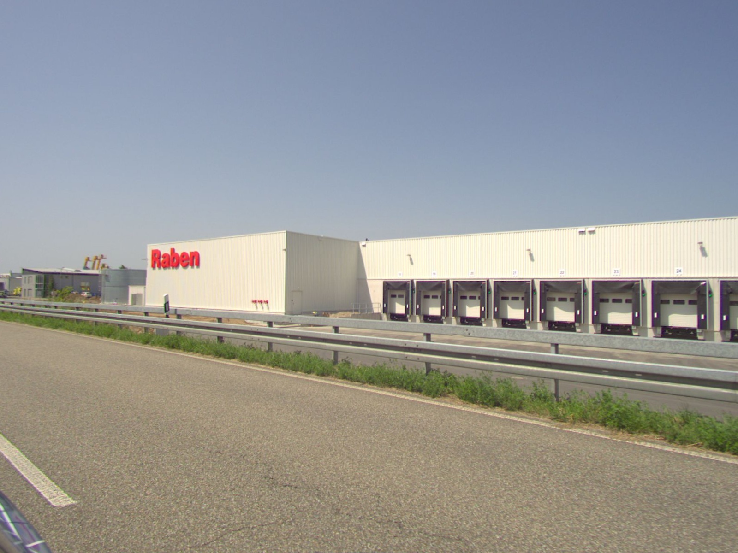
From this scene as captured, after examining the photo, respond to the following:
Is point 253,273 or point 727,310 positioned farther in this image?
point 253,273

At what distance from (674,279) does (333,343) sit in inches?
981

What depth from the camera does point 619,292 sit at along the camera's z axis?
35313 mm

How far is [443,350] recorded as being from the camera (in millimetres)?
25618

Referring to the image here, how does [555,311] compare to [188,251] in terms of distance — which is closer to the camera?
[555,311]

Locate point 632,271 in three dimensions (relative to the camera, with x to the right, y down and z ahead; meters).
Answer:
(20.11, -0.40, 35.49)

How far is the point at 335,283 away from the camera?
1895 inches

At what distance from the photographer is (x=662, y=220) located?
3434 cm

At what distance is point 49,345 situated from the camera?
12.0 meters

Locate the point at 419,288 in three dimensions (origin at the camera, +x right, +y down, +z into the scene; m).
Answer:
(4.96, 1.16, 45.58)

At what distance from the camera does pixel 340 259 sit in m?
48.9

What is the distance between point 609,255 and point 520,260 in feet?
22.8

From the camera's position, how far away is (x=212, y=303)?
48.8 metres

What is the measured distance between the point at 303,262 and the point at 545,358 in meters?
27.0

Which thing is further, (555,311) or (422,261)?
(422,261)

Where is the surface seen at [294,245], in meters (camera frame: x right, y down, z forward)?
(-7.08, -2.81, 43.41)

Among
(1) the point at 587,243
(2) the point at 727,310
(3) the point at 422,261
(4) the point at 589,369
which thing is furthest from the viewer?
(3) the point at 422,261

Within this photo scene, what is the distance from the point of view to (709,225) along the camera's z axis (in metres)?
32.8

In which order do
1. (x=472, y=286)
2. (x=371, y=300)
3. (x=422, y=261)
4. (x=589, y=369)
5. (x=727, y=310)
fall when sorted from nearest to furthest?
(x=589, y=369), (x=727, y=310), (x=472, y=286), (x=422, y=261), (x=371, y=300)

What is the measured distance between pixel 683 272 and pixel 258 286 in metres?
35.2

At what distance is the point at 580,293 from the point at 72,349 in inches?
1389

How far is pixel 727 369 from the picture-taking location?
176 inches

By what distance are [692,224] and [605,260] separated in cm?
604
